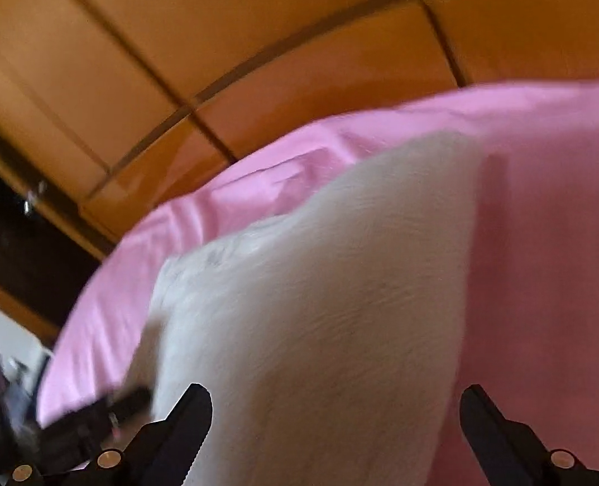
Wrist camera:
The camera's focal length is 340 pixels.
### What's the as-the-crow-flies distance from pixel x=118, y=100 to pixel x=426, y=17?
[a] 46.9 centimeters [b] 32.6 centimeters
[a]

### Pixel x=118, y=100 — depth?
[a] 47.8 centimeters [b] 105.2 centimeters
[a]

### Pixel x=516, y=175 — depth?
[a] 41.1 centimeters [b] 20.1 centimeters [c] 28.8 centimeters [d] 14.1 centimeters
[b]

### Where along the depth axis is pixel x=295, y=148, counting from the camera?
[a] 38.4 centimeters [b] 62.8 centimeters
[a]

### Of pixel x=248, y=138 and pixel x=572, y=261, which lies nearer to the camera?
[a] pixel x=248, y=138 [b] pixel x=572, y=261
[b]

